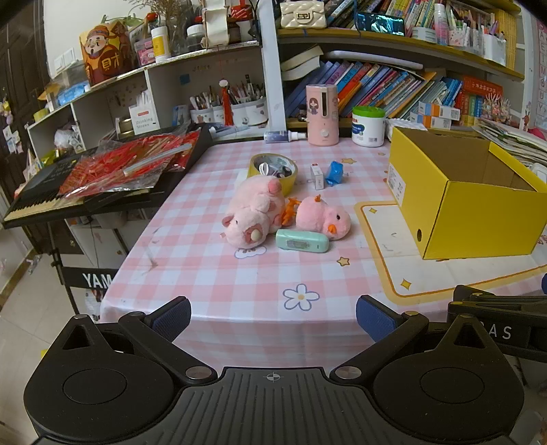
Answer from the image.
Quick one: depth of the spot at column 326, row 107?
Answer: roughly 575 mm
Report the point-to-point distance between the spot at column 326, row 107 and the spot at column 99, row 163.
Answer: roughly 653 mm
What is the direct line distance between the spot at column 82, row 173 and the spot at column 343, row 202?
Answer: roughly 712 mm
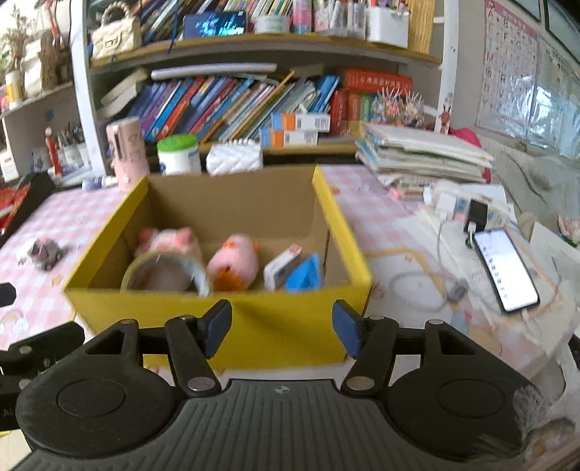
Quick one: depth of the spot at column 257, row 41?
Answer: roughly 513 mm
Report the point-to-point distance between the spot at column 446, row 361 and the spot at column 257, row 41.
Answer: roughly 684 mm
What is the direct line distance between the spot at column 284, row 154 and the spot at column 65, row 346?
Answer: roughly 648 mm
